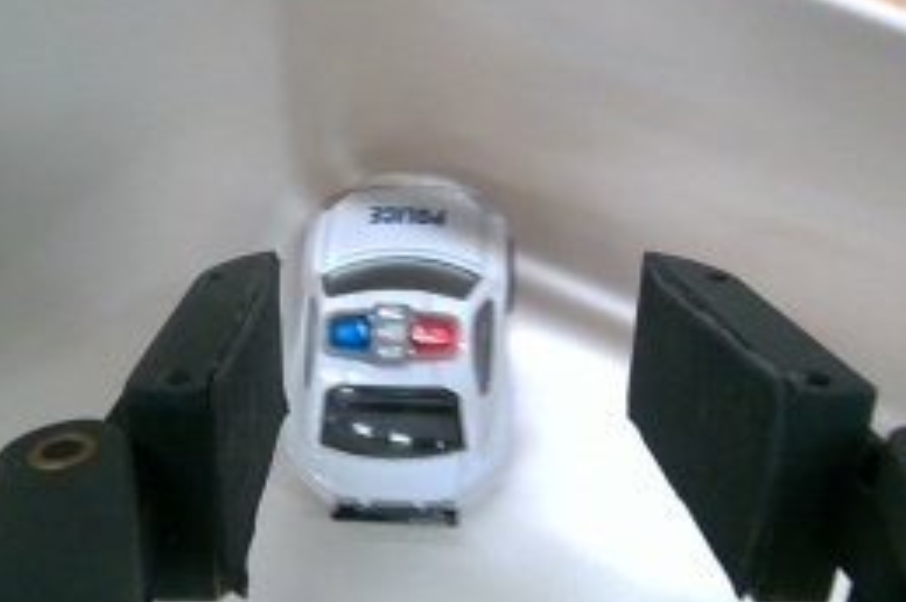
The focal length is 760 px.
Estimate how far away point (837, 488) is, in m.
0.071
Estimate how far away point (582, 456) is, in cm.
15.4
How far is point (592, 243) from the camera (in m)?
0.147
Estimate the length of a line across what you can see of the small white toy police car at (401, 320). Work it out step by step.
True span ≈ 6.2 cm
Endpoints: (392, 520), (409, 177)
Apparent span = sqrt((409 - 392)^2 + (520 - 177)^2) = 343 px
